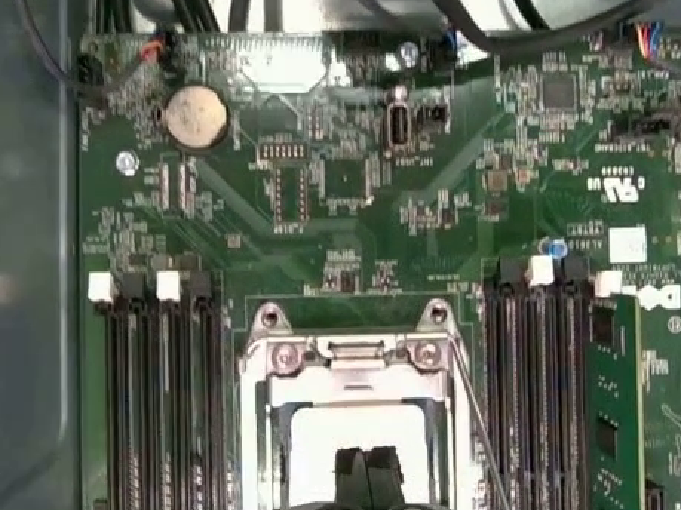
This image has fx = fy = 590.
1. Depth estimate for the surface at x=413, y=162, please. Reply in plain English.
199 mm or so.
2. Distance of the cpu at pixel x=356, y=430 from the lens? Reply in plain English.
The depth is 191 mm.
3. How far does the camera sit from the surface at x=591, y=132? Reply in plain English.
203 mm or so.
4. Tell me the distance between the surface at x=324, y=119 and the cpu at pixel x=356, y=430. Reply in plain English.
They're about 103 mm apart.
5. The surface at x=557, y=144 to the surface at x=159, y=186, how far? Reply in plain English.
roughly 136 mm
